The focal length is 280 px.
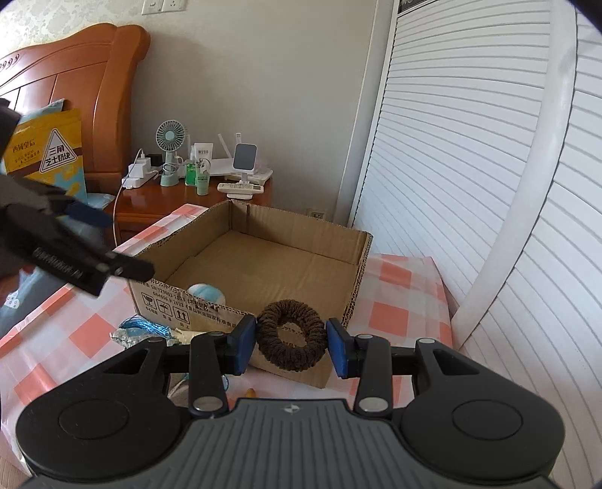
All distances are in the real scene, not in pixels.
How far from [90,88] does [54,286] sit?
26.37 inches

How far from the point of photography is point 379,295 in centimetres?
41.6

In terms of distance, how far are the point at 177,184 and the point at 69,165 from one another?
36.5 centimetres

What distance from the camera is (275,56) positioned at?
2.602 ft

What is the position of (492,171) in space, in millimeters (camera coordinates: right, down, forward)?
(326, -142, 361)

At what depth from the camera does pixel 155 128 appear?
2.931 feet

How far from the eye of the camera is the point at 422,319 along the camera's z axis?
1.252 ft

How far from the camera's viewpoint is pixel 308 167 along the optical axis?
103.6 centimetres

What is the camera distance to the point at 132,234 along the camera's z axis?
0.678 metres

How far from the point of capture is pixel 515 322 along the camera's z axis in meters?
0.266

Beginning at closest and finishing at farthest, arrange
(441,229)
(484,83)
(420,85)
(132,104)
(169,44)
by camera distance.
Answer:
1. (484,83)
2. (441,229)
3. (420,85)
4. (169,44)
5. (132,104)

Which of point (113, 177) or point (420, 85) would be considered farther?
point (113, 177)

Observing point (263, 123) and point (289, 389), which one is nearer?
point (289, 389)

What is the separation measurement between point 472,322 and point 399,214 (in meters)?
0.418

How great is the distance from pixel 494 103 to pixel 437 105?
0.661 ft

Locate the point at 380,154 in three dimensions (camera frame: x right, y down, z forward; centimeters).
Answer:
(28.5, -34.0, 84.6)

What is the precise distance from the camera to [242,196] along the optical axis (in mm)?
793

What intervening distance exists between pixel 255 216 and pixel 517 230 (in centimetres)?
41.1

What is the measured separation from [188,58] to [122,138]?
1.214ft

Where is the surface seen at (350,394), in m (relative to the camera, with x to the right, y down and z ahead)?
(0.060, 0.147, 0.271)

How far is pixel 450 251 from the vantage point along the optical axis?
48.1 cm

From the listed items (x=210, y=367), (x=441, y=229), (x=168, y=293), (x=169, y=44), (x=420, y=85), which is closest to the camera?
(x=210, y=367)

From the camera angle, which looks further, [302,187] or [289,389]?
[302,187]
